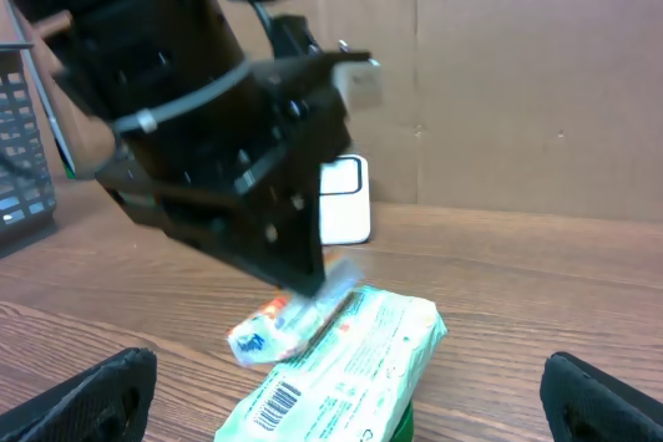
The teal packet sits 4.0 inches from the gripper's fingertips.
The left-right offset of the barcode with respect to the end effector is 1.2 inches left.
In the wrist camera image, pointing straight at the barcode requires the gripper to move down.
The barcode lies ahead of the gripper tips, along the gripper axis, by 2.6 inches.
